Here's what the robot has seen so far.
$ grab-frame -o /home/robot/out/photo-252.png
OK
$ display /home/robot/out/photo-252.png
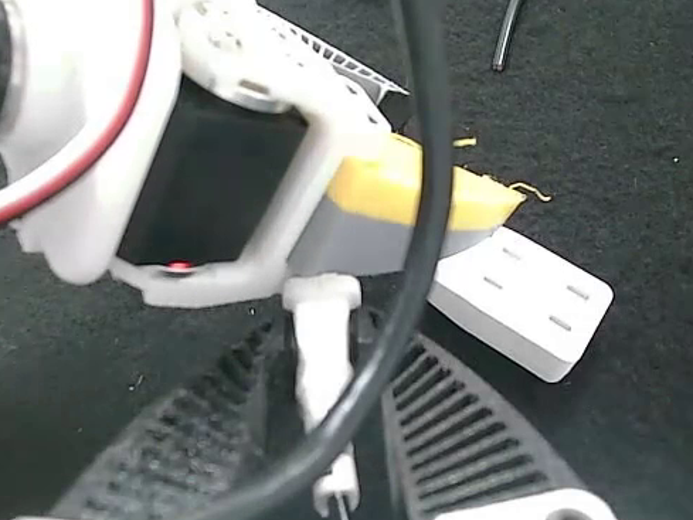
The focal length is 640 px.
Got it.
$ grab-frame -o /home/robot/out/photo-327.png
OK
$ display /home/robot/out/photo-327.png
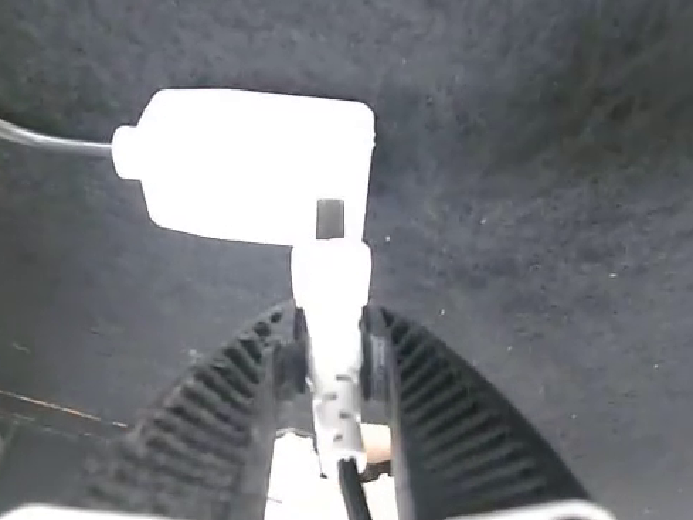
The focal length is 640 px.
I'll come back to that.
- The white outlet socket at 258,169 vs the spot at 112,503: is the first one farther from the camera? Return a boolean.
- True
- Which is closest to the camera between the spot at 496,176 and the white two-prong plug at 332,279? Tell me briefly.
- The white two-prong plug at 332,279 is closest.
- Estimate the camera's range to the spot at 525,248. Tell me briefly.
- 16.5 cm.
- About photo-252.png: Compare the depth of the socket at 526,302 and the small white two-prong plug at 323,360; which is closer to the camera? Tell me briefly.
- The small white two-prong plug, I think.
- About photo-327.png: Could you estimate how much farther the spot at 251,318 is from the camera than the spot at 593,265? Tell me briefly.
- Looks like 3.4 cm.
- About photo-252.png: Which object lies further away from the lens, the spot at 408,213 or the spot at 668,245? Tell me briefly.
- The spot at 668,245, by depth.
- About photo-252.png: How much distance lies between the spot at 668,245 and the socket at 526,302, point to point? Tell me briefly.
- About 6.7 cm, straight-line.
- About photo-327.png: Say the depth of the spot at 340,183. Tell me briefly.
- Approximately 13.4 cm.
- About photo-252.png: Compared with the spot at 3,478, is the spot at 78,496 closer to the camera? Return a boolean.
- True
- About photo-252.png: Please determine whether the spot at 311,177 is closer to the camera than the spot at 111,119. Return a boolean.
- False
